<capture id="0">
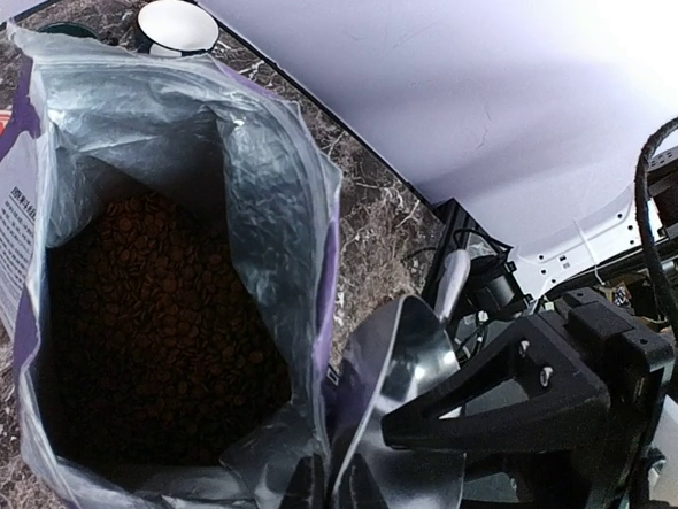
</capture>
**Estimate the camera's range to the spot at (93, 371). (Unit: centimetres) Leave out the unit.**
21

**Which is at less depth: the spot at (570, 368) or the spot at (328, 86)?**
spot at (570, 368)

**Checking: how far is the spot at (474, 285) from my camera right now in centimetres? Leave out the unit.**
49

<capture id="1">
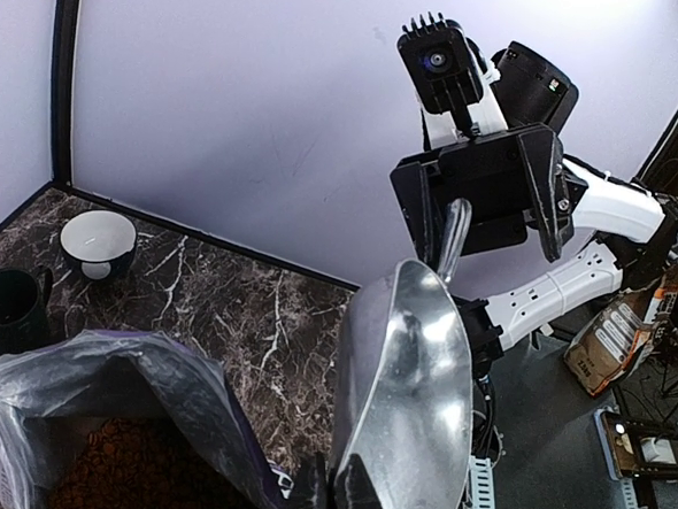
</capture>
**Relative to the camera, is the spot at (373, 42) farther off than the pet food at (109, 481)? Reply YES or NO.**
YES

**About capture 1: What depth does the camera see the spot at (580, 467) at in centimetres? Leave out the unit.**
52

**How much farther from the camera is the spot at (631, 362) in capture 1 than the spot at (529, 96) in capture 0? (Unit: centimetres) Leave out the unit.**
10

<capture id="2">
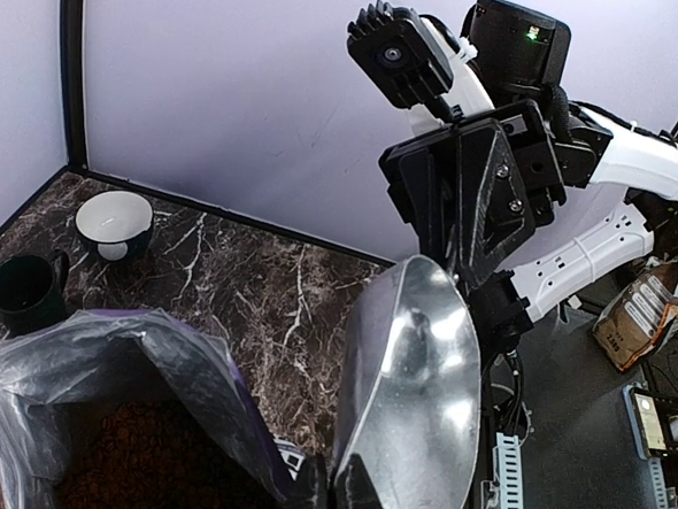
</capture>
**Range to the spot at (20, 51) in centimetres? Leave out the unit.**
40

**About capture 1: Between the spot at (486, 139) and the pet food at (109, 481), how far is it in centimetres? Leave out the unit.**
33

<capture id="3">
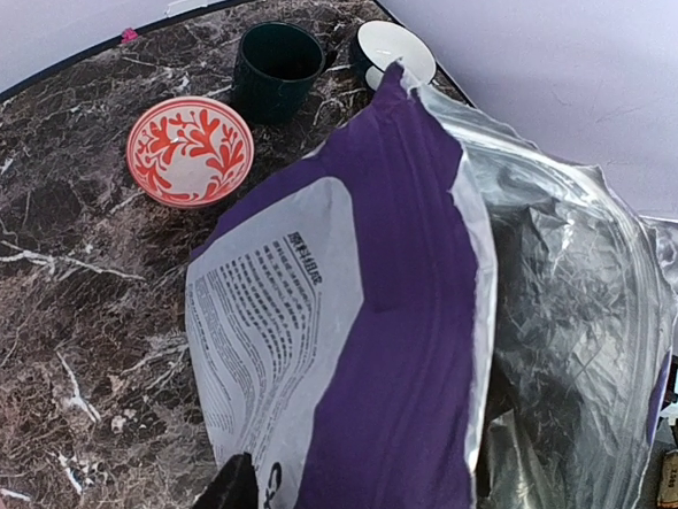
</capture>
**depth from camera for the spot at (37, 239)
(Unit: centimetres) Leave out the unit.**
30

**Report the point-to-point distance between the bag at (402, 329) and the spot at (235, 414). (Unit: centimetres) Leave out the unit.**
15

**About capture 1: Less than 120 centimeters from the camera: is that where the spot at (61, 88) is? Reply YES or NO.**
YES

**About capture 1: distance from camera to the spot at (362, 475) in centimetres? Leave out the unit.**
8

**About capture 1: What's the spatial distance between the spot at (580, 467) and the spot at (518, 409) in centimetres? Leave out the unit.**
17

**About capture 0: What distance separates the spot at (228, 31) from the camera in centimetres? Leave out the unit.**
57

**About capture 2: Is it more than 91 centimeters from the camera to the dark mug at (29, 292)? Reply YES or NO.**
NO

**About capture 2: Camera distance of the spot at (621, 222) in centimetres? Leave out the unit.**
40

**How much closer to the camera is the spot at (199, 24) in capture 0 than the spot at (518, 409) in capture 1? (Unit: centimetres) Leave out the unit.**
14

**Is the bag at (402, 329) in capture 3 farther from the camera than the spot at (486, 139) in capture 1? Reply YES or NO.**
NO

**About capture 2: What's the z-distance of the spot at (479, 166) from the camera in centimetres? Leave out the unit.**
17

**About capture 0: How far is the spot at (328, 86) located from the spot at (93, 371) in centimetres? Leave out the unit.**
59

